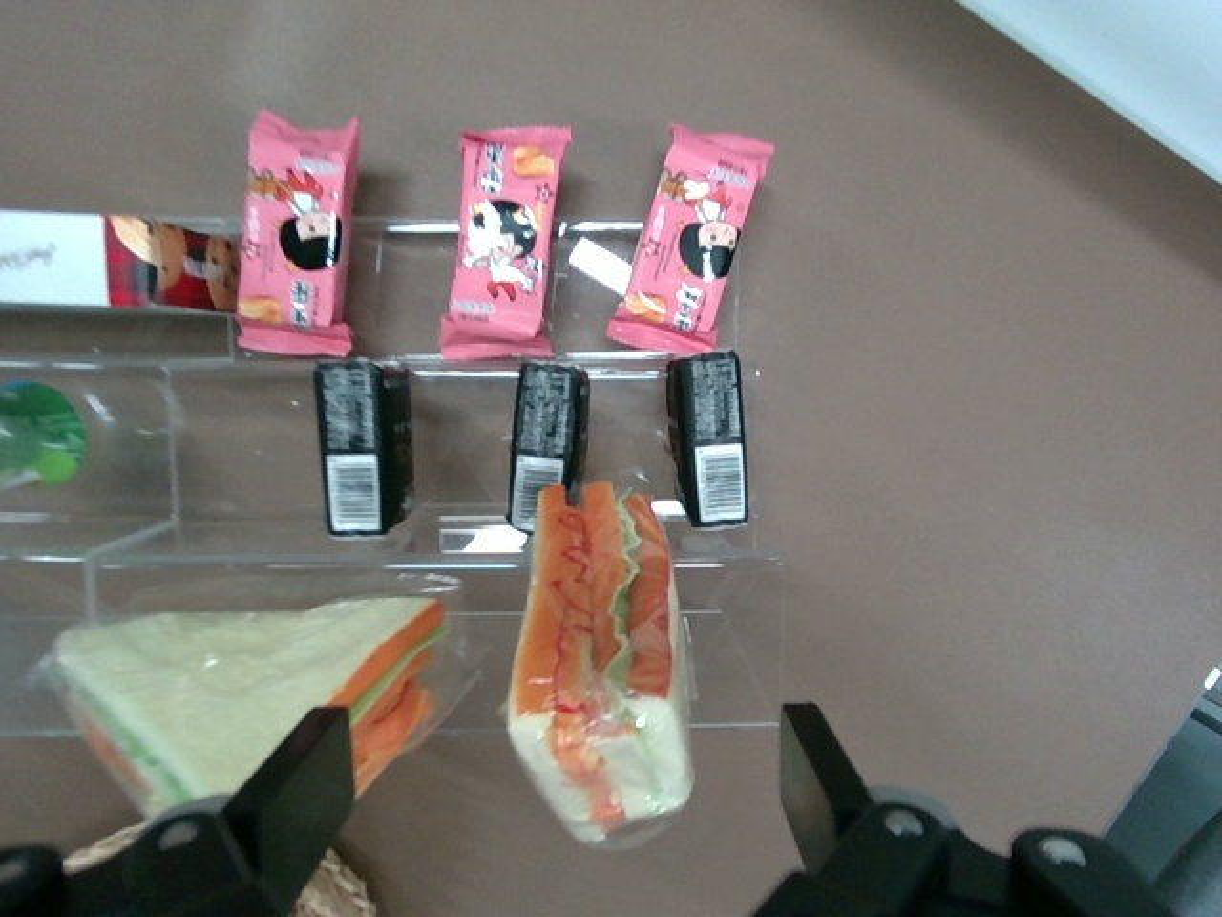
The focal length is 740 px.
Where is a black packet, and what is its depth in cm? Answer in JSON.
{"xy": [363, 396], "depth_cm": 30.2}
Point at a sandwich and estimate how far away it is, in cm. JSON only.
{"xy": [600, 669], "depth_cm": 21.2}
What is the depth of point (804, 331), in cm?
45.0
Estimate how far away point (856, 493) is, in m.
0.461
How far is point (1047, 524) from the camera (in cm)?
46.8
